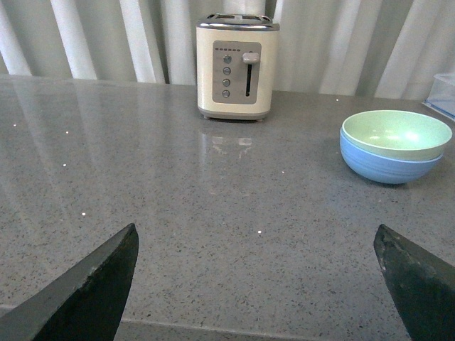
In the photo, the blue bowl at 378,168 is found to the right of the gripper.
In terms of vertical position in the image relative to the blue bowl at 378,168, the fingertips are further down.
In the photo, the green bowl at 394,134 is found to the right of the gripper.
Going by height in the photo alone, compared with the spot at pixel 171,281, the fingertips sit higher.
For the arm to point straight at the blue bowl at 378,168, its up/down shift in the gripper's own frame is 10.8 cm down.
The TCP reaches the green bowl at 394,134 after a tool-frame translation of 26.2 cm to the right, 10.2 cm down and 34.8 cm forward.
